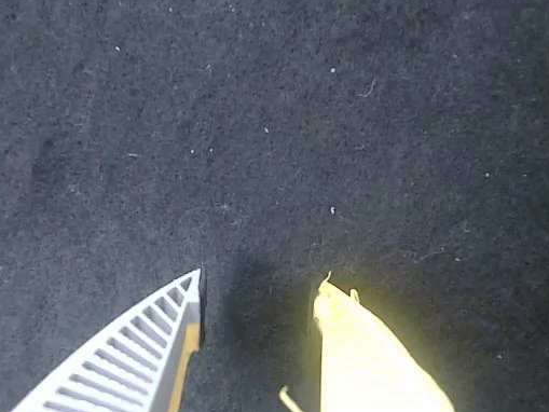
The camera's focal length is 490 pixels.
farther of pixel <17, 63> and pixel <44, 407>: Pixel <17, 63>
camera range gap pixel <430, 330> over pixel <348, 397>: 5.1 cm
lens-to-pixel <397, 275> distance: 13.5 cm
pixel <241, 271> depth estimate: 13.9 cm
camera range to pixel <90, 55>: 14.7 cm
